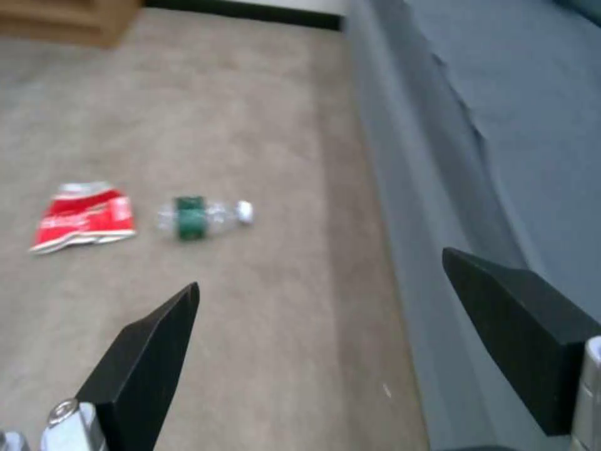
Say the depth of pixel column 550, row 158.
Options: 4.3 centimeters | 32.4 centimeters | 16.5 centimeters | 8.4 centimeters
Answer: 32.4 centimeters
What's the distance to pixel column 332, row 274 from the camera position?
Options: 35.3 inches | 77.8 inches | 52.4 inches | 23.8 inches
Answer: 23.8 inches
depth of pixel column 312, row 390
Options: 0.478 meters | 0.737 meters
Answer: 0.478 meters
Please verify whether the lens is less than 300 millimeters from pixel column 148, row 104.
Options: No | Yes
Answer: No
